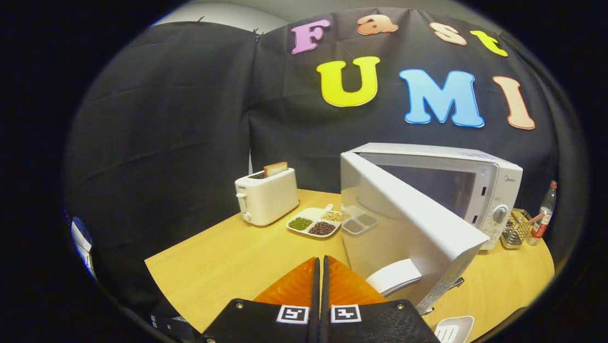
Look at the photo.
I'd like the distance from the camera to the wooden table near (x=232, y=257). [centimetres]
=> 38.5 centimetres
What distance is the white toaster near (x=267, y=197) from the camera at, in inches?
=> 20.7 inches
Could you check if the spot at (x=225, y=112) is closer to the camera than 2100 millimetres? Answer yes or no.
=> yes
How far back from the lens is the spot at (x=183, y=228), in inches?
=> 27.0 inches
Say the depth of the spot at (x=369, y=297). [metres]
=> 0.071 metres
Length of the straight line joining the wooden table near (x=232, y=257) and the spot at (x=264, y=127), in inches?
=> 30.3 inches
